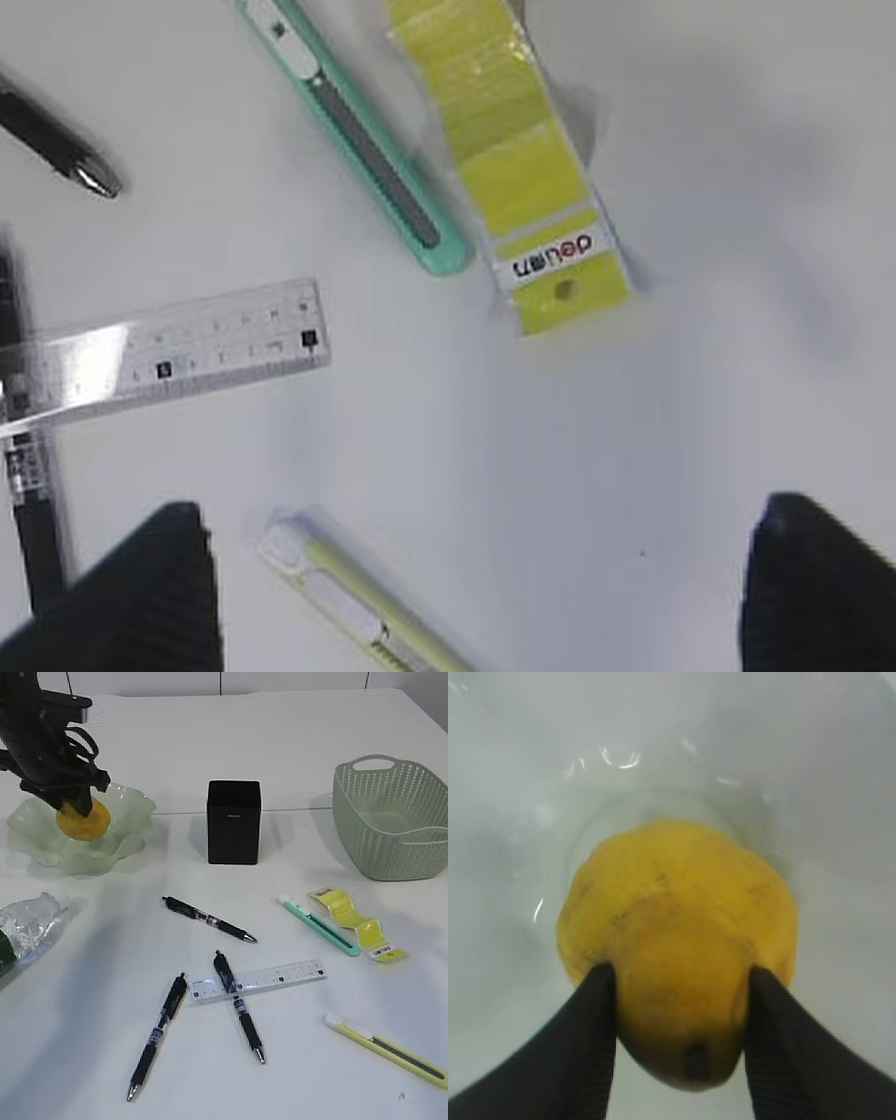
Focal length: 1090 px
Guess how far the black pen seen at (x=11, y=433) is from the lens. Give it in centimeters. Tell me briefly. -> Roughly 37.6 centimeters from the viewpoint.
What's the depth to the waste paper seen at (x=490, y=121) in centimeters? Tell me briefly. -> I'd estimate 33.5 centimeters.
What's the depth of the surface at (x=219, y=172) in this frame in centimeters? Tell me briefly. -> Maybe 36.9 centimeters.
Tell me the distance from the viewpoint to the surface at (x=752, y=206). Give it in centimeters. Tell me briefly. -> 32.4 centimeters, roughly.
From where the camera is, is the teal knife seen at (x=340, y=109) the more distant one compared to the surface at (x=76, y=592)? -> yes
